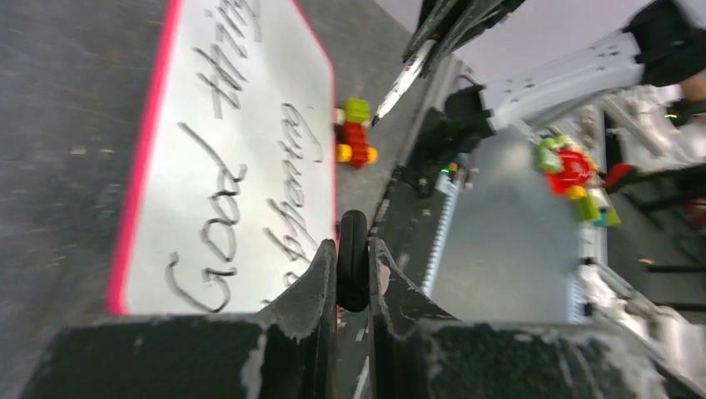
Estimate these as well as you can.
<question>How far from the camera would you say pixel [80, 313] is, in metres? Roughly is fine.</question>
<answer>0.34 metres</answer>
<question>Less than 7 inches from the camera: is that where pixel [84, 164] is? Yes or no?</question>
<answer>No</answer>
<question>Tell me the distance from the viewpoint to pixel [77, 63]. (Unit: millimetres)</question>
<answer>421 millimetres</answer>
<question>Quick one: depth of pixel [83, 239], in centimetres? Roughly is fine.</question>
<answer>37 centimetres</answer>
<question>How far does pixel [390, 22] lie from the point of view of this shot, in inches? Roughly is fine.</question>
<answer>30 inches</answer>
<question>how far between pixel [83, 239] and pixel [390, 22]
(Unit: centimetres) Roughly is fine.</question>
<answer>68 centimetres</answer>
